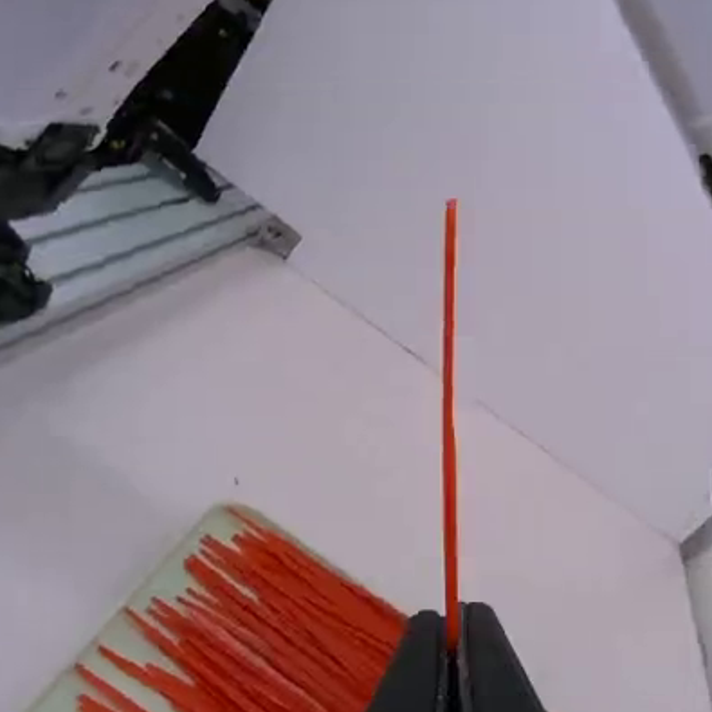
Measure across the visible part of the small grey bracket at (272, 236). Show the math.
Real size ~ 4.9 cm
Endpoints: (257, 225), (291, 251)
Size in pixels = sqrt((291 - 257)**2 + (251 - 225)**2) = 43 px
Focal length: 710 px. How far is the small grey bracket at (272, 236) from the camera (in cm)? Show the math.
Distance = focal length * real size / size in pixels = 710 * 4.9 / 43 = 80.9 cm
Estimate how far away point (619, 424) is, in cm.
85.9
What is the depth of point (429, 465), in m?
0.696
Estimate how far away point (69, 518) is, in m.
0.412
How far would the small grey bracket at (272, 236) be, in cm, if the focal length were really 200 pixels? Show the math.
Distance = focal length * real size / size in pixels = 200 * 4.9 / 43 = 22.8 cm
